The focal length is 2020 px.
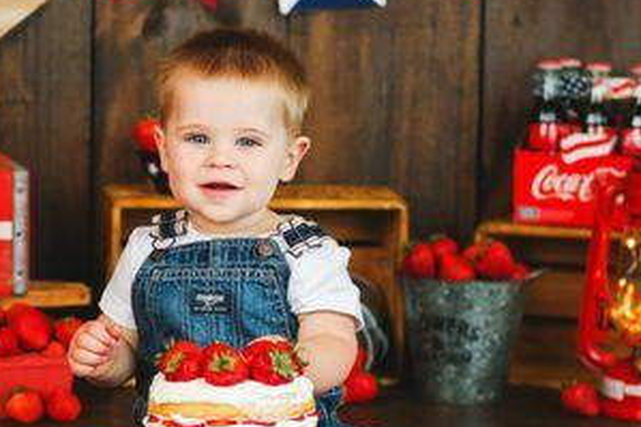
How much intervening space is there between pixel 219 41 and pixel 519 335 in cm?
154

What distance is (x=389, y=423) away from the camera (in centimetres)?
342

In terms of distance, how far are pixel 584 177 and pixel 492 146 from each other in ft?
1.18

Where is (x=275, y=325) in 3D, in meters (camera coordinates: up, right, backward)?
(-0.14, -0.06, -2.54)

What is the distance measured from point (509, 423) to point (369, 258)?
21.9 inches

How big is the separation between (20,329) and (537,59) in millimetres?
1247

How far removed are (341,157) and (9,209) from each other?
0.81m

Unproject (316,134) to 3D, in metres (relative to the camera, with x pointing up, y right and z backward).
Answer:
(0.16, -0.01, -4.03)

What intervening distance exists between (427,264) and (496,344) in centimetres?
19

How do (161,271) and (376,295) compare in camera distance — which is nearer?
(161,271)

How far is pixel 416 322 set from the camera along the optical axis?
3.65 m

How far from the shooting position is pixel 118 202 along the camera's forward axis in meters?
3.67

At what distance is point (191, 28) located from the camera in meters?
3.96

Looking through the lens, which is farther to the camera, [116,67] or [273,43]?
[116,67]

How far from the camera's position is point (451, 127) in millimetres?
4069

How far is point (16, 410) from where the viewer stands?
10.9ft

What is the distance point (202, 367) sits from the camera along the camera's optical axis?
2.14 m

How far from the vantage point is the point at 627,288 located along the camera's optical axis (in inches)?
142

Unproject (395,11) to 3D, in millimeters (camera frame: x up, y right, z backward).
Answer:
(398, 148, -4021)

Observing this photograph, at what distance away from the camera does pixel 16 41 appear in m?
3.92

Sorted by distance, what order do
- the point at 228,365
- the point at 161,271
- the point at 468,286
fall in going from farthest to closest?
1. the point at 468,286
2. the point at 161,271
3. the point at 228,365

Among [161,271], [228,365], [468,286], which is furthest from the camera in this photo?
[468,286]

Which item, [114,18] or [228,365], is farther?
[114,18]
